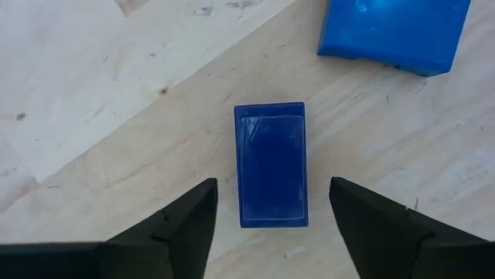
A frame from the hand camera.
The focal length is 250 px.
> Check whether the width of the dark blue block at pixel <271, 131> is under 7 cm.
Yes.
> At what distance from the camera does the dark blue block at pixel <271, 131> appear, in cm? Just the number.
12.1
